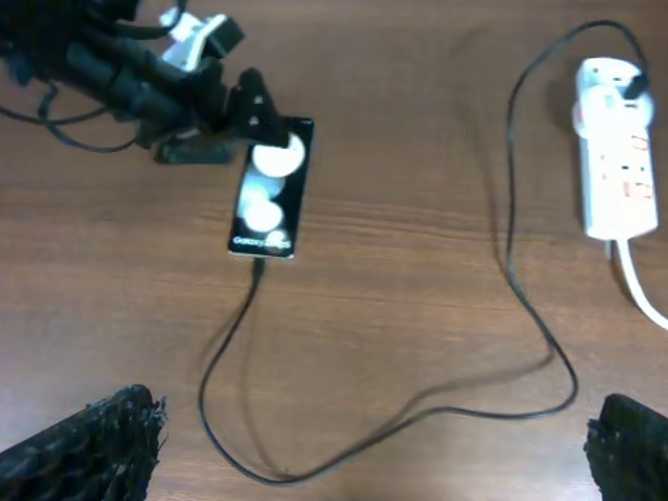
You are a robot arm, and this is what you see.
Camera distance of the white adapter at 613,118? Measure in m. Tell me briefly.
Depth: 0.460 m.
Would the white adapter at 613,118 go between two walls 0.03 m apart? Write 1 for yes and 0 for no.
0
